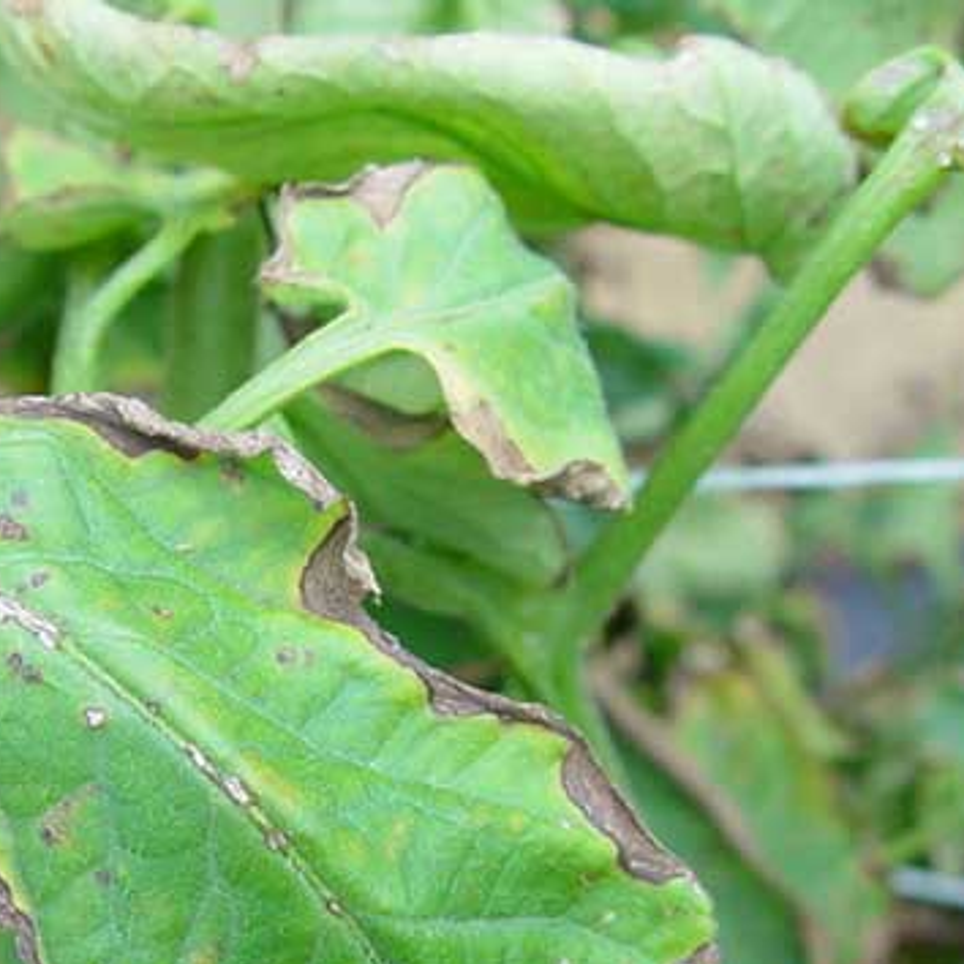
Give me the depth of the leaf petiole located at <750, 377>. [cm] Roughly is fine. Format: JSON
Answer:
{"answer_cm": 24}
